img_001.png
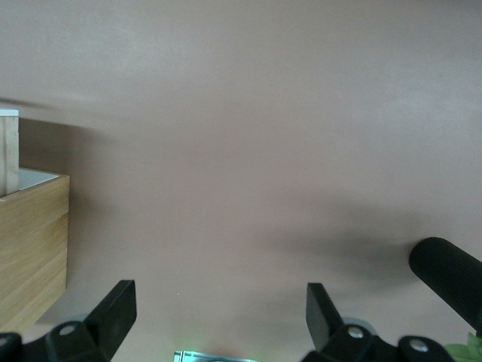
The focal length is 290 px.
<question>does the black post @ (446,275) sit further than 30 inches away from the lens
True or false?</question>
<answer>False.</answer>
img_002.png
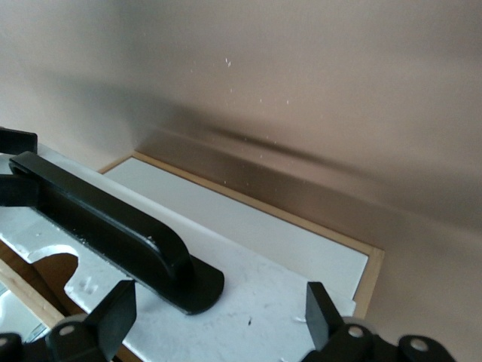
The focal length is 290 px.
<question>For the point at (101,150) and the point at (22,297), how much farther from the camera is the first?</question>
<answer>Roughly 8.7 inches farther from the camera.</answer>
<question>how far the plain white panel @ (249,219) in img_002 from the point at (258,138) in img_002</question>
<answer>Straight line: 3.3 inches.</answer>
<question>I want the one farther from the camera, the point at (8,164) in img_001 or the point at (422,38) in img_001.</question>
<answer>The point at (422,38) in img_001 is more distant.</answer>
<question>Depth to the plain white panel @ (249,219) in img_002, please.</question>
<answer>11.7 inches.</answer>
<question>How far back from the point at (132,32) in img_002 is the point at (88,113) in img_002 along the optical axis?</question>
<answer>Estimated 5.3 inches.</answer>
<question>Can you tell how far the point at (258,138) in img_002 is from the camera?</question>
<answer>Around 10.6 inches.</answer>
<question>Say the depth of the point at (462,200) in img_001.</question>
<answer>It's 22.7 inches away.</answer>
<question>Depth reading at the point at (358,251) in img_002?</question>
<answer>About 10.3 inches.</answer>
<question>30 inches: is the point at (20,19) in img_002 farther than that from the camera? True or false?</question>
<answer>False.</answer>
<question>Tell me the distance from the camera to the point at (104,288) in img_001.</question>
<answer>Close to 24.2 inches.</answer>
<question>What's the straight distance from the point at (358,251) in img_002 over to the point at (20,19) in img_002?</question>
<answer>About 19.6 inches.</answer>
